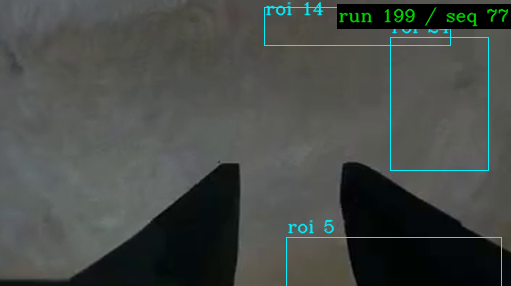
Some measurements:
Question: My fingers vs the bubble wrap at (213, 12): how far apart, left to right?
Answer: 0.8in left

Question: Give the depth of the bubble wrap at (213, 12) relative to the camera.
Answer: ~5.1in

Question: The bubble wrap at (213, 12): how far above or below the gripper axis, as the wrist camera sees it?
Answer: 1.3in up

